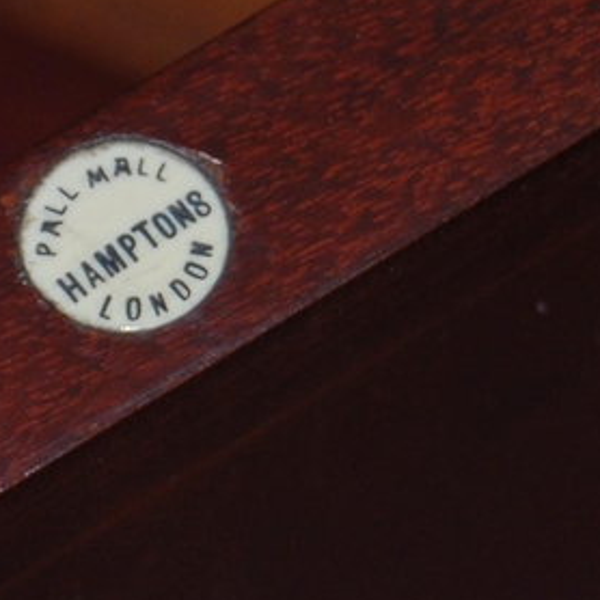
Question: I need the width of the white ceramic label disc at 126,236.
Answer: 1.5 centimeters.

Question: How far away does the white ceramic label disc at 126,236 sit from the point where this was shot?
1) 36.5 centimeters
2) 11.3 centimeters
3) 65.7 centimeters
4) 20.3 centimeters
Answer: 4)

